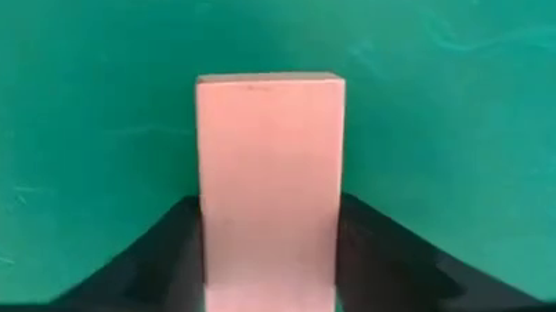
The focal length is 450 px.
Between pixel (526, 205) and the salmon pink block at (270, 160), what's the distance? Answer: About 6.8 centimetres, straight-line.
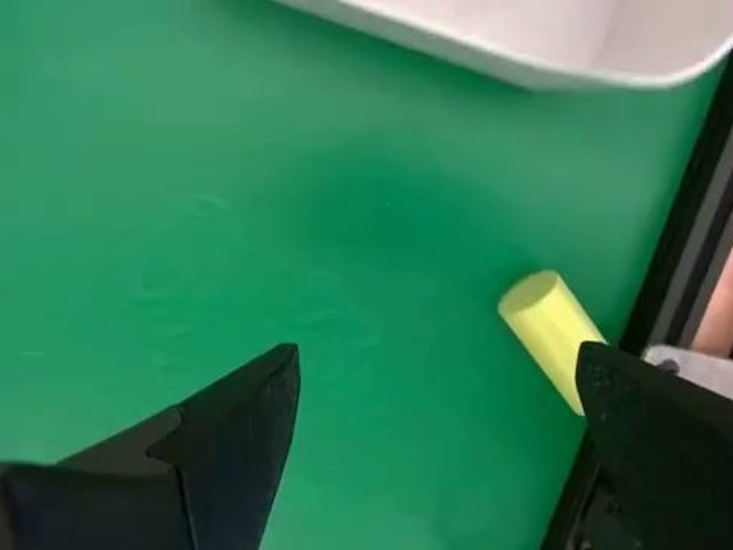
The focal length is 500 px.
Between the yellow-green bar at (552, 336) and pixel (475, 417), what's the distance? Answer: About 6.3 centimetres, straight-line.
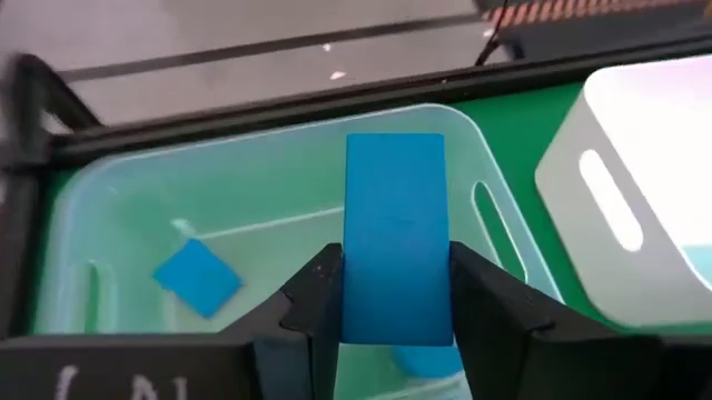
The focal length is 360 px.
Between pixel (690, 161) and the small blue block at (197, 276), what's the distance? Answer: About 35.0 centimetres, straight-line.
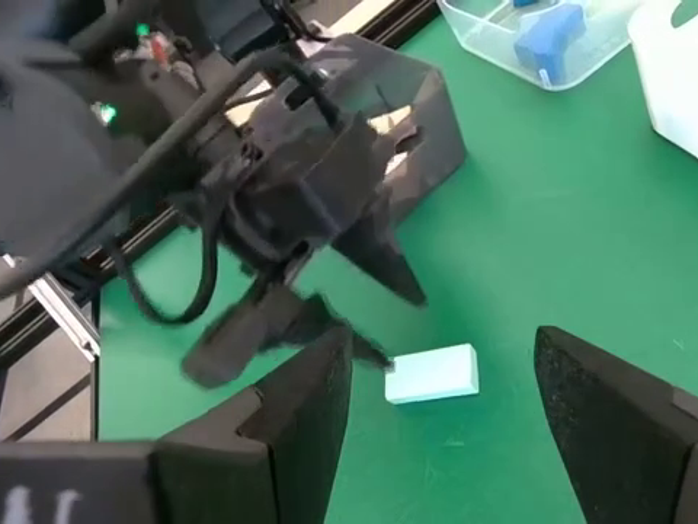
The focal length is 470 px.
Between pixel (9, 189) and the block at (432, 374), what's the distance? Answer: About 23.9 centimetres, straight-line.
